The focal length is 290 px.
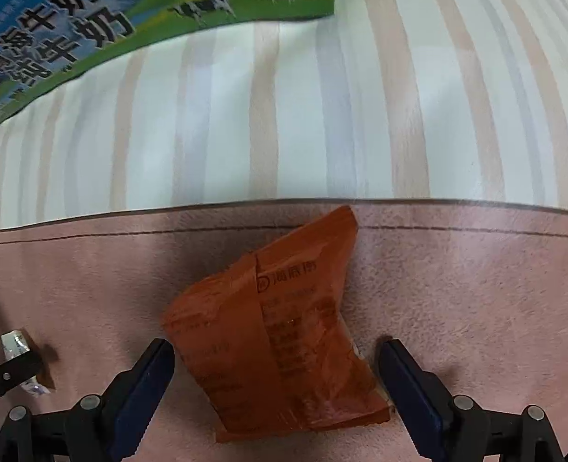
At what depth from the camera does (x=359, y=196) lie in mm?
118

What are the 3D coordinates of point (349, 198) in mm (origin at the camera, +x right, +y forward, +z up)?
(27, 119, 14)

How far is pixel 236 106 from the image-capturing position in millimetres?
129

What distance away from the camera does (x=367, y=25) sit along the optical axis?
0.377ft

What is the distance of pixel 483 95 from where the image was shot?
0.344 feet

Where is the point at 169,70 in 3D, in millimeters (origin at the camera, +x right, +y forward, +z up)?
(-65, 137, 94)

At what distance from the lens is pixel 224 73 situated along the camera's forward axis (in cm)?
13.2

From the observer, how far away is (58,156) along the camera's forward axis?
5.89 inches

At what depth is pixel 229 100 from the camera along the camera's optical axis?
0.130 meters

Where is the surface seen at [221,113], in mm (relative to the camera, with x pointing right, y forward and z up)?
(-30, 131, 58)

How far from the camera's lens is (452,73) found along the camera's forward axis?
0.352 feet

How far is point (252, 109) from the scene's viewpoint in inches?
5.02
